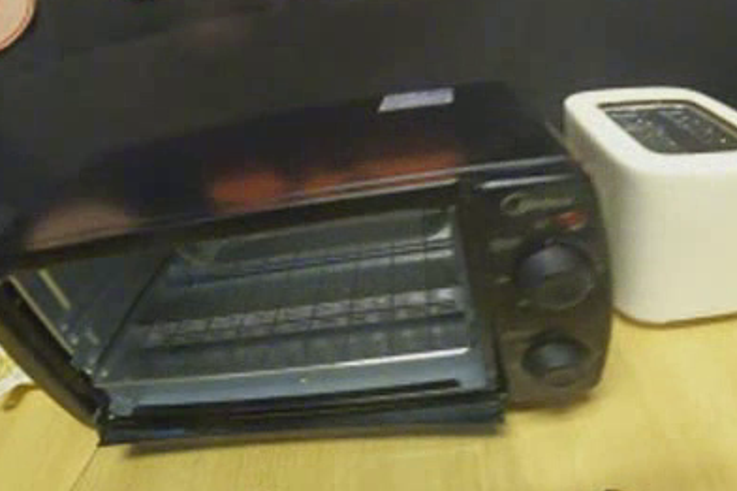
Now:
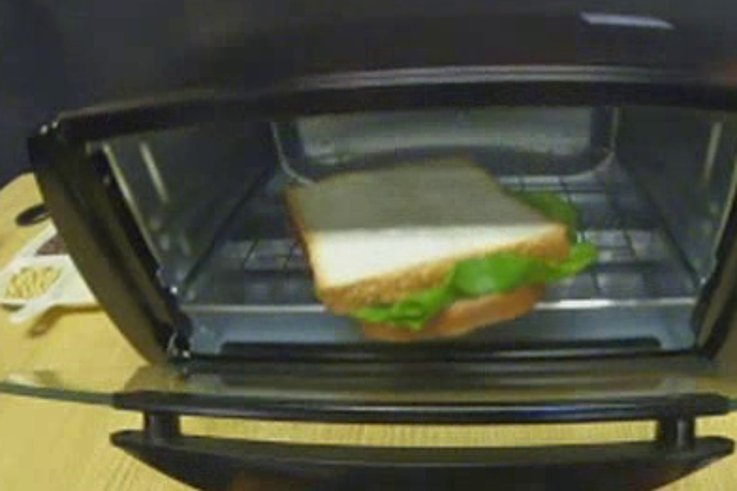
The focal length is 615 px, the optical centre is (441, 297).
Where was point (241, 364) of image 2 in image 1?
[148, 421]
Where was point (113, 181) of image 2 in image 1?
[24, 301]
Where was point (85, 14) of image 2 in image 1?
[13, 113]
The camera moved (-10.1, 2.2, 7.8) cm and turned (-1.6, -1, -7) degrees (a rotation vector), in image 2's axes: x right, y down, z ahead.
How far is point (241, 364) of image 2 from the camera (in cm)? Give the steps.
In image 1: (148, 421)
Lens distortion: too large to triangulate
Depth by eye ≈ 31.8 cm
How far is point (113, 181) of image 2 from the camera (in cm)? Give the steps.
In image 1: (24, 301)
Lens distortion: too large to triangulate
Depth by eye ≈ 23.8 cm
